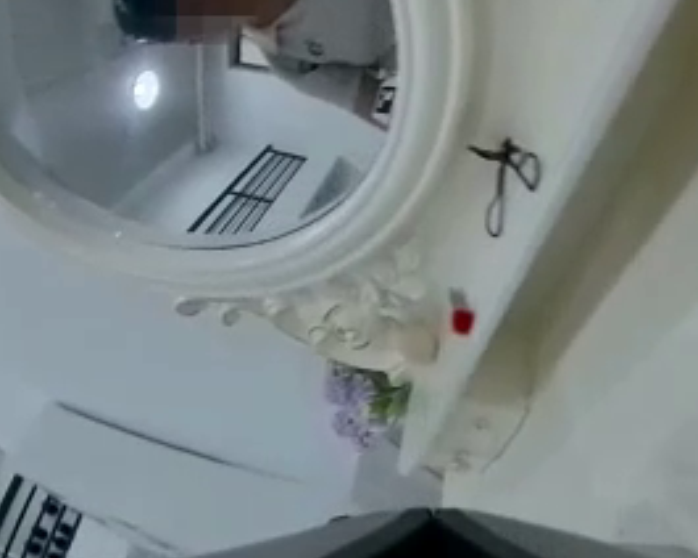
depth of the spot at (385,246) ... 0.37 m
the spot at (248,438) camera depth ... 0.93 m
the spot at (601,522) depth from viewpoint ... 0.18 m
est. distance the spot at (214,417) to the spot at (248,438) ... 0.10 m
